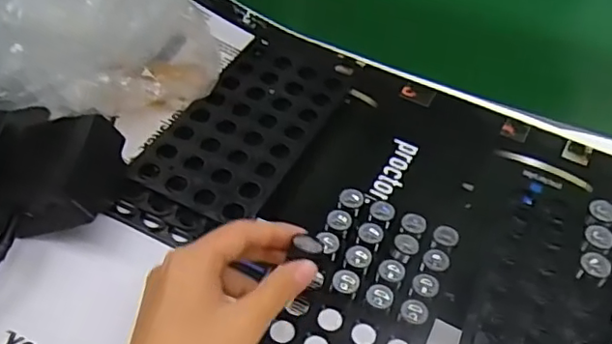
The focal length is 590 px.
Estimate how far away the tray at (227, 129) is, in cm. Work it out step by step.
Edges: (302, 48), (182, 205)
True span ≈ 15.6 cm
Span in pixels = √((302 - 182)² + (205 - 48)²) = 198 px
Distance = focal length × true span / span in pixels = 590 × 15.6 / 198 = 46.5 cm
